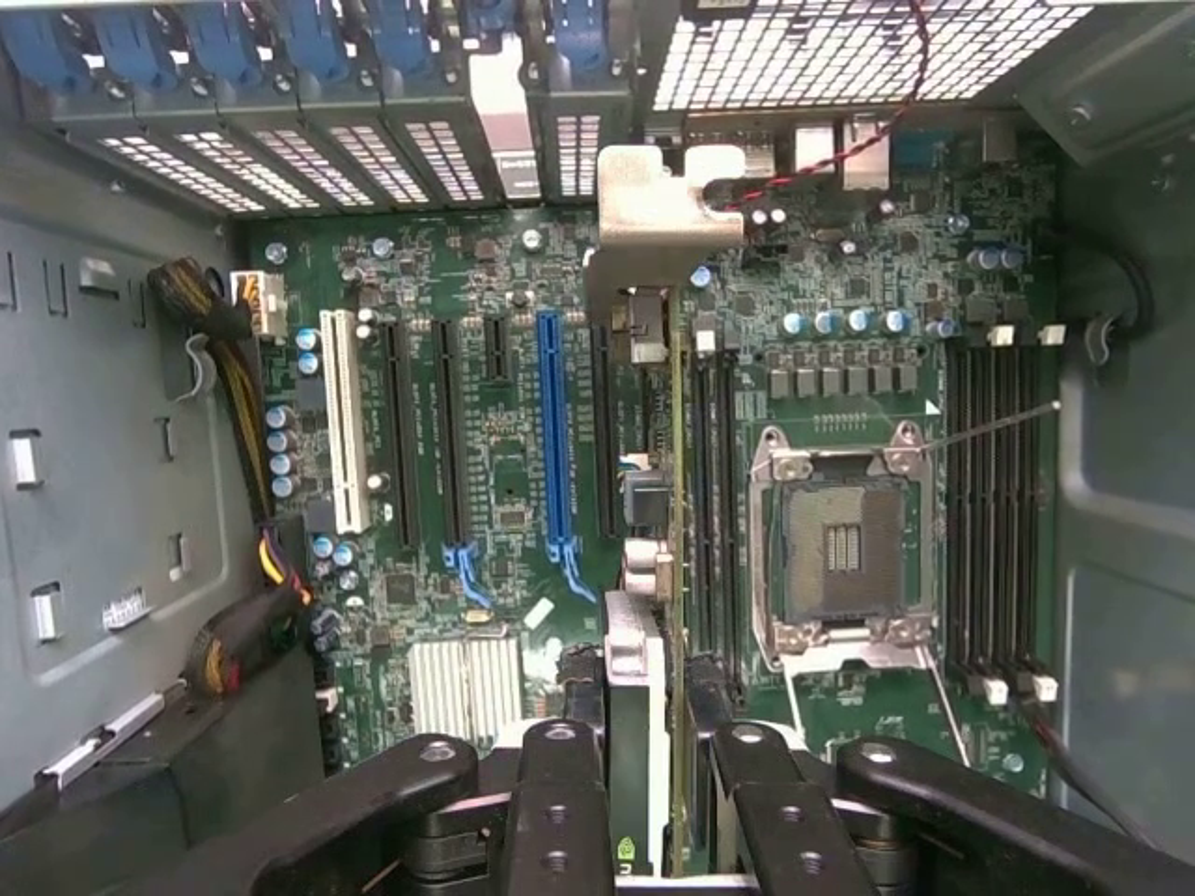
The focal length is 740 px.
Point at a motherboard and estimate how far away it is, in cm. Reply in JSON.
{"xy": [475, 443], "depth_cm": 29.6}
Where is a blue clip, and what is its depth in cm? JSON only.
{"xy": [131, 38], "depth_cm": 16.3}
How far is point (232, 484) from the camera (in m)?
0.278
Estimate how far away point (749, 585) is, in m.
0.303
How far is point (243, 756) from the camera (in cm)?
22.5
